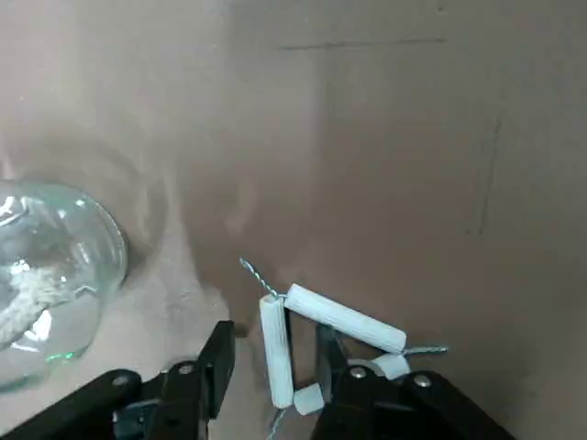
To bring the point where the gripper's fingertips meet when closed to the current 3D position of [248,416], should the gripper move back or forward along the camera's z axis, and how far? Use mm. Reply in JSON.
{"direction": "forward", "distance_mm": 24}

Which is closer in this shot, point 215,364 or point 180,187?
point 215,364

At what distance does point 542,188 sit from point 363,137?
7.5 cm

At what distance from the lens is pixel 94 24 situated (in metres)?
0.13

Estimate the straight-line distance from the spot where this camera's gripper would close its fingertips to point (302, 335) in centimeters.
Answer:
1.4

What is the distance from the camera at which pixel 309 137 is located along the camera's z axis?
0.457ft

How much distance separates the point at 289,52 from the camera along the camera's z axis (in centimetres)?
13.1

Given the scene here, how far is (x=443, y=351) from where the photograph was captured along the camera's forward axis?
165mm

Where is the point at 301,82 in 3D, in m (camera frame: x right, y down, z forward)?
(0.002, -0.054, 0.134)

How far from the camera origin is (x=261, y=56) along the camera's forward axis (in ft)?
0.43

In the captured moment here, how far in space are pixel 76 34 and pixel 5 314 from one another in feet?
0.34

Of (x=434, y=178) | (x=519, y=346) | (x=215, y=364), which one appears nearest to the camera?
(x=215, y=364)

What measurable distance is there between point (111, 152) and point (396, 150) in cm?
11.5

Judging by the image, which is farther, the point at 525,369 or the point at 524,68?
the point at 525,369

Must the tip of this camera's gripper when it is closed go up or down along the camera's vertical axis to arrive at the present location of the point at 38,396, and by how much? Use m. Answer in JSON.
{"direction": "down", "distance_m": 0.037}

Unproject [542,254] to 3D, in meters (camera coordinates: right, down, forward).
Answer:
(0.105, 0.012, 0.150)

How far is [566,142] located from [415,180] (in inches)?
2.30

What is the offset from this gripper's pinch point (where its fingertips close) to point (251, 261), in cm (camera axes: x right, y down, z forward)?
(-1.1, -3.5, -0.1)

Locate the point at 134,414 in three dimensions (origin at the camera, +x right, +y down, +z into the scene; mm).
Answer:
(-44, 52, 97)

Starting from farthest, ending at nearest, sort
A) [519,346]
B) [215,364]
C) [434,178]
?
[519,346] > [434,178] > [215,364]

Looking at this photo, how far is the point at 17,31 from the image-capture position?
0.435 ft

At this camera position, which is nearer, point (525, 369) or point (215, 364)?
point (215, 364)

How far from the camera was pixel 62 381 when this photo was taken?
0.585ft

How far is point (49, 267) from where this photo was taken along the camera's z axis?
0.12 meters

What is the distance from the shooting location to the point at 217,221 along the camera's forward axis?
151 millimetres

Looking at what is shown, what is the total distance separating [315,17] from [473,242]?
0.11m

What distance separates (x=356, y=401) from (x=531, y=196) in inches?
4.39
